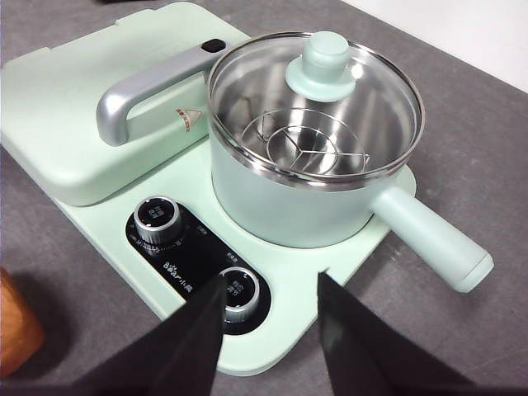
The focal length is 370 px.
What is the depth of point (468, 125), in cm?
49.7
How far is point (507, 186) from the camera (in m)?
0.439
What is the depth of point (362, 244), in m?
0.309
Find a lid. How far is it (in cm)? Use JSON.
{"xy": [345, 131], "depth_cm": 32.0}
